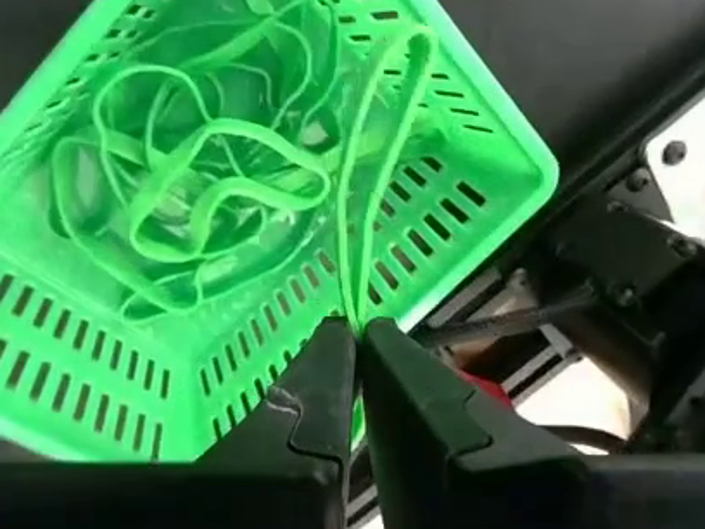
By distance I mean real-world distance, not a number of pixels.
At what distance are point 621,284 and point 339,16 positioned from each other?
0.122 meters

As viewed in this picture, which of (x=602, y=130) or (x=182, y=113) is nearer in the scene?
(x=182, y=113)

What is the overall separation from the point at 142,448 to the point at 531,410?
168mm

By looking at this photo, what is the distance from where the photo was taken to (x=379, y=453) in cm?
8.8

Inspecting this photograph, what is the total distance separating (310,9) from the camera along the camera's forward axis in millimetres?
165

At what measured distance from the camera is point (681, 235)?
0.598 ft

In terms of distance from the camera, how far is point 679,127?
20.6cm

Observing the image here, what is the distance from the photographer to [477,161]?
178mm

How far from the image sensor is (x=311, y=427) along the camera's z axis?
6.4 centimetres

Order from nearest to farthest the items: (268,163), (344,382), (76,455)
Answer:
(344,382)
(76,455)
(268,163)

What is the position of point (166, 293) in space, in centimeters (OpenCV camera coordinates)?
(-6.4, 1.0, 19.0)

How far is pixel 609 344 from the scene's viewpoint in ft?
0.657

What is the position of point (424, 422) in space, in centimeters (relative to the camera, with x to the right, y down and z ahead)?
(0.8, 1.9, 6.8)

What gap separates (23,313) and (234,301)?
69 millimetres

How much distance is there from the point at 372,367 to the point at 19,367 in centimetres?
12.1

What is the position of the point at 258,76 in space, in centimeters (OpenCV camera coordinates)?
(-2.9, -5.8, 17.1)

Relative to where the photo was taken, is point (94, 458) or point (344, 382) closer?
point (344, 382)

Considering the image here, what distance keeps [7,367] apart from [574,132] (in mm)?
207

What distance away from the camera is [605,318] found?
0.199m

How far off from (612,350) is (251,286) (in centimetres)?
12.8

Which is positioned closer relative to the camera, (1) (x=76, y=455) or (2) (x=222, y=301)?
(1) (x=76, y=455)

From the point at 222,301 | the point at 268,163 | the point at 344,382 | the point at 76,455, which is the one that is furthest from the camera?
the point at 222,301

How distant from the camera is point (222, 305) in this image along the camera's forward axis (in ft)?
0.662
